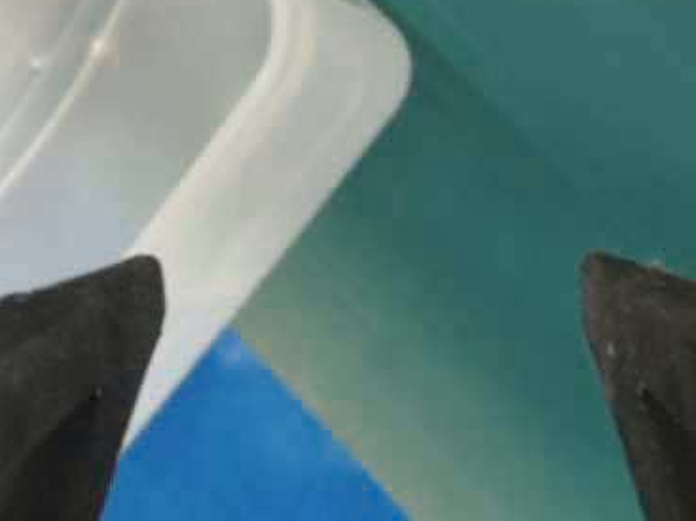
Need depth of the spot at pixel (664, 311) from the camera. 131 mm
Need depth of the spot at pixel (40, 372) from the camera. 121 mm
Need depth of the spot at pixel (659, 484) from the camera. 136 mm
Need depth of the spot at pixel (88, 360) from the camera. 134 mm
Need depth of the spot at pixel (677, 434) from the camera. 133 mm
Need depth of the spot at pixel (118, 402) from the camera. 146 mm
